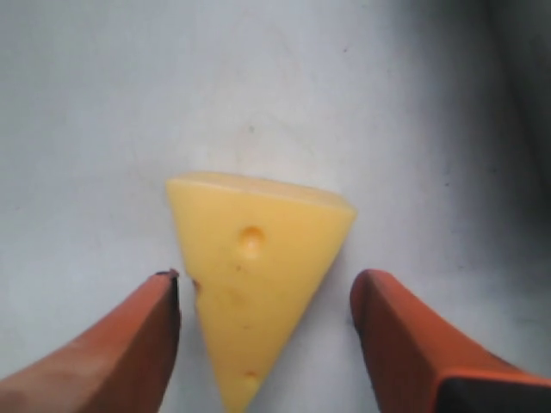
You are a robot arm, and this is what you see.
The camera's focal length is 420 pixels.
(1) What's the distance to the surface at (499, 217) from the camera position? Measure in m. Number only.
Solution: 0.143
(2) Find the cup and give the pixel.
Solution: cup not found
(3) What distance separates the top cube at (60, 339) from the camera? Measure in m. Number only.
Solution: top cube not found
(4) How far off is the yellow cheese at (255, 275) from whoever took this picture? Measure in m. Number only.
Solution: 0.111
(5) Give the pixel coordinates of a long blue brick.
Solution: no long blue brick in view
